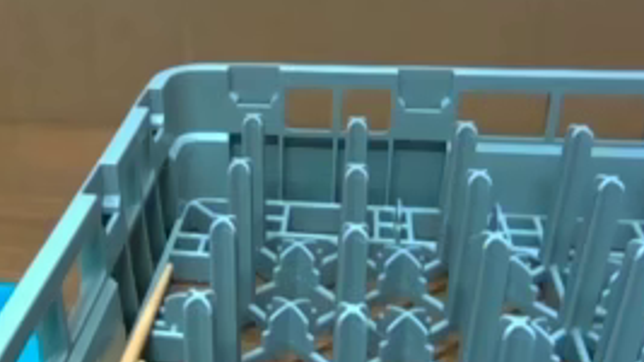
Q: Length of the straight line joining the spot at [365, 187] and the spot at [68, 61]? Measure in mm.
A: 292
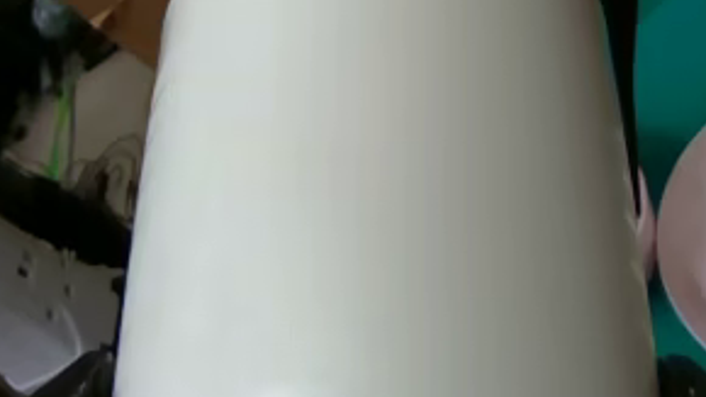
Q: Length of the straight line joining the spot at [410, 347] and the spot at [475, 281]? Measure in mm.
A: 9
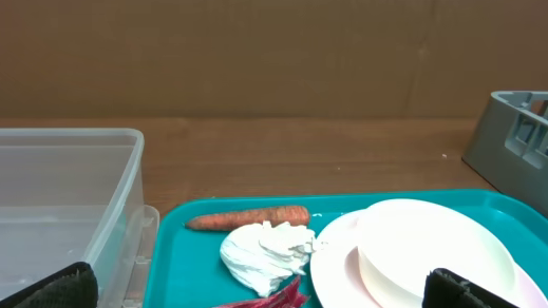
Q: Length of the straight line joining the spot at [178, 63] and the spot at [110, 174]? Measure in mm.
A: 283
